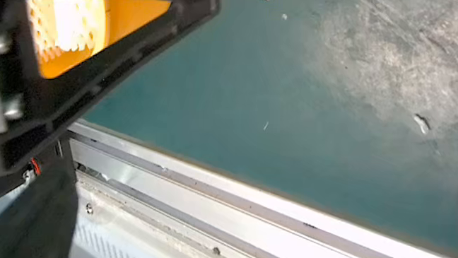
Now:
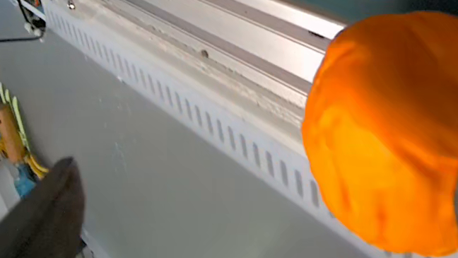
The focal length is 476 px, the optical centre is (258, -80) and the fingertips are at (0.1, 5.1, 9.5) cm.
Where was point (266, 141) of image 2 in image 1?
out of view
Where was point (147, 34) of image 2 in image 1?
[163, 235]
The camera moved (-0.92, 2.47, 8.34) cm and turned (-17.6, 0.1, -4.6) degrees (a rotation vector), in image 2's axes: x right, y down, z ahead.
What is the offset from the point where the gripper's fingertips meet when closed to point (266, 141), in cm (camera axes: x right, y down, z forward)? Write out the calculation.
Same point in image 1: out of view, so can't triangulate
Depth ≈ 28.7 cm
Right of the camera ≈ 0.5 cm
Down from the camera ≈ 12.4 cm
From the fingertips = (right, down, depth) - fingertips = (0.5, 12.4, 28.7) - (0.1, 5.1, 9.5) = (0.4, 7.3, 19.2) cm
Is that point where the fingertips would close? no
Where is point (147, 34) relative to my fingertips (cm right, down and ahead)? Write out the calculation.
Same point in image 1: (163, 235)
Lens distortion: small, but non-square pixels can throw off triangulation
Depth ≈ 34.7 cm
Right of the camera ≈ -8.1 cm
Down from the camera ≈ 7.8 cm
From the fingertips = (right, down, depth) - fingertips = (-8.1, 7.8, 34.7) - (0.1, 5.1, 9.5) = (-8.2, 2.7, 25.2) cm
Is that point where the fingertips would close? no
